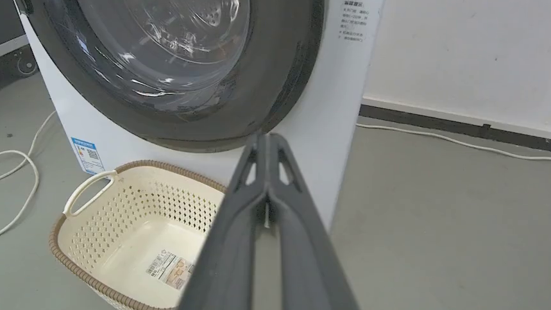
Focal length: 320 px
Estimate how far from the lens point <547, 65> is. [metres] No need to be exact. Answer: Roughly 0.81 m.
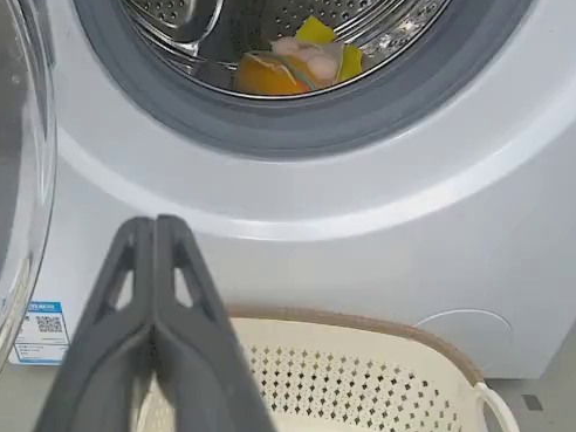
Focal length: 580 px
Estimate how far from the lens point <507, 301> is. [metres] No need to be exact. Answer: Roughly 0.62 m.
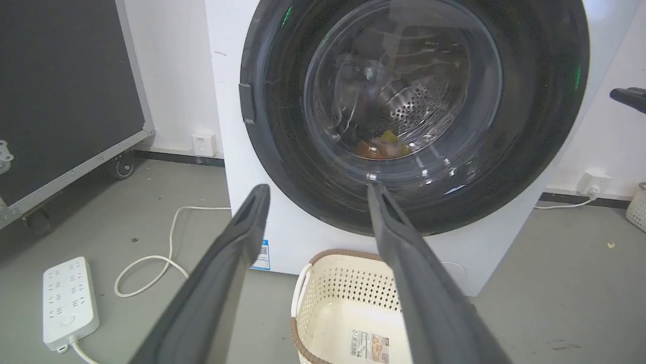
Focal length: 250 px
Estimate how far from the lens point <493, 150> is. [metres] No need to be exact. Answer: Roughly 0.39 m.
